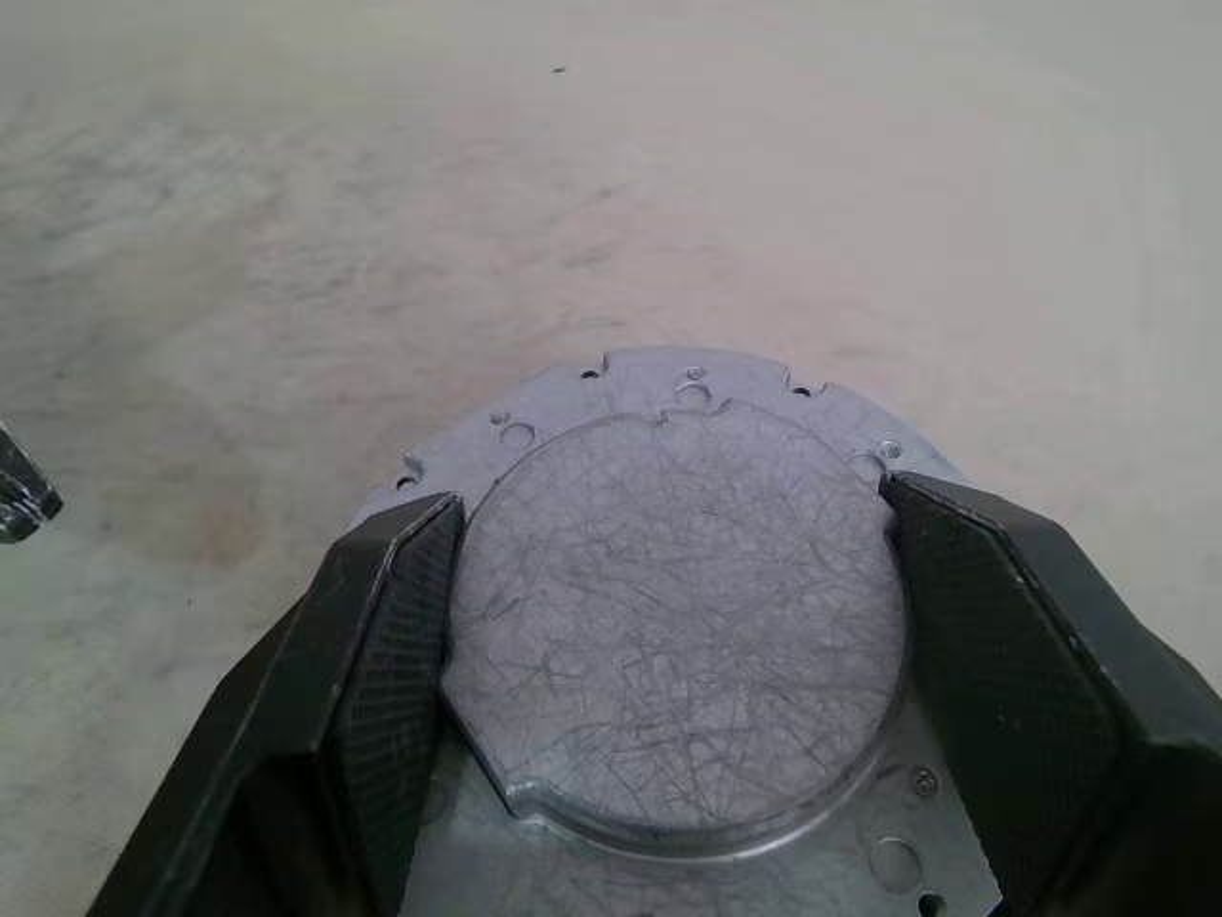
Before I do anything, I need to know how wide the grey disc is. I need it in millimetres.
Answer:
53 millimetres
In this picture, how far from the camera is the grey disc (millimetres)?
Answer:
84 millimetres
